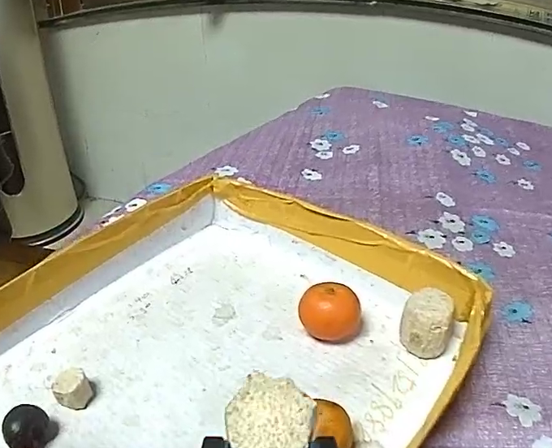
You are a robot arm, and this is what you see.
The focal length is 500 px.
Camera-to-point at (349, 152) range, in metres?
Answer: 0.511 m
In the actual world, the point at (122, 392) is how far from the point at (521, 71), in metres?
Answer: 1.206 m
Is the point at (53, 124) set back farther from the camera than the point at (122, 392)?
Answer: yes
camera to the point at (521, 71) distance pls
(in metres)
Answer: 1.105 m
